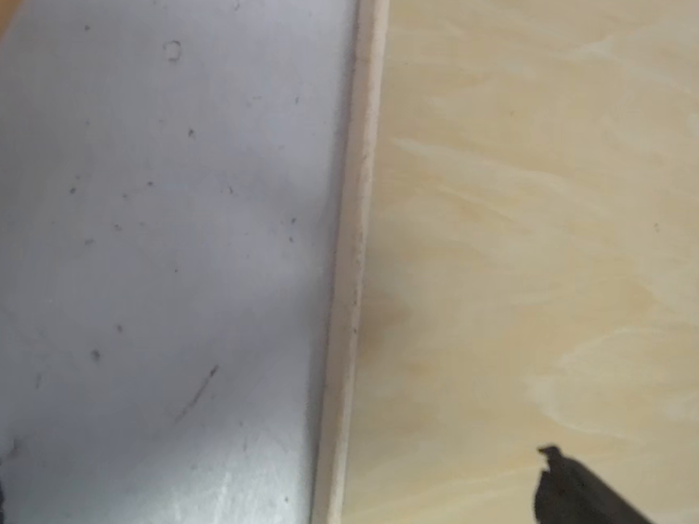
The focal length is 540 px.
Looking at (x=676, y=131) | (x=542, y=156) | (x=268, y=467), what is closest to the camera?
(x=268, y=467)

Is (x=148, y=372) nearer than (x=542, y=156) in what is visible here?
Yes

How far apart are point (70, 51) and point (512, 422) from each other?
0.139m

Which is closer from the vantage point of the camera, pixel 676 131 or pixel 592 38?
pixel 592 38

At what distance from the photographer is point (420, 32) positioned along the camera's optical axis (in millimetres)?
131

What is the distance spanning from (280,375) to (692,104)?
16.0 centimetres

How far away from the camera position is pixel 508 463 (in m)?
0.160

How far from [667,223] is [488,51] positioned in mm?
87

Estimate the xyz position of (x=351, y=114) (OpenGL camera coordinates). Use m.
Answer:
(0.000, 0.033, -0.125)

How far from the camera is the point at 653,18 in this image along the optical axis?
0.175 metres

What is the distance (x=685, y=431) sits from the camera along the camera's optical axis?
0.203 metres

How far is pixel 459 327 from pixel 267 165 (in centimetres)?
6.5

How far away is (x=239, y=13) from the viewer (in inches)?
4.30

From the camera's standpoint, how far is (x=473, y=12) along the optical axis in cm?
13.9

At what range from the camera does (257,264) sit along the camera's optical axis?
0.119 meters

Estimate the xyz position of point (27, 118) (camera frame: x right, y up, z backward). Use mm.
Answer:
(-59, 25, -91)

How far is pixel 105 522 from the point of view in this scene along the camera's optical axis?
0.109 meters
